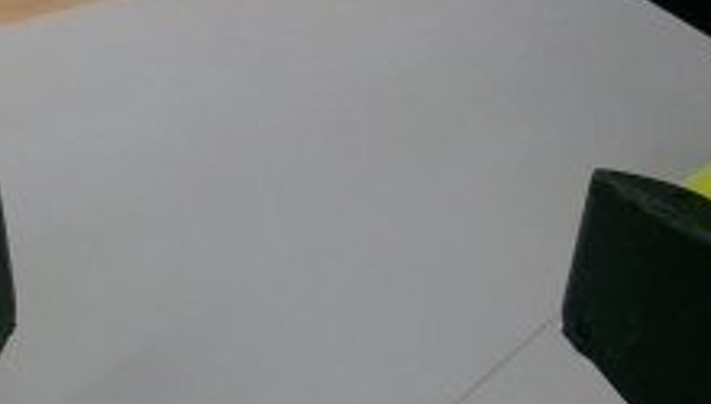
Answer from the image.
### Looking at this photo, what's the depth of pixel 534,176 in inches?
About 16.0 inches from the camera.

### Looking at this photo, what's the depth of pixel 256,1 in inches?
About 17.8 inches from the camera.

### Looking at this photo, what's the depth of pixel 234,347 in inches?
About 10.4 inches from the camera.

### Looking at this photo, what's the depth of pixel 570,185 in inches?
About 16.1 inches from the camera.

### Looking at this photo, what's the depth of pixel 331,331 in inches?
About 11.2 inches from the camera.

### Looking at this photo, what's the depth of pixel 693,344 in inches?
About 3.3 inches from the camera.

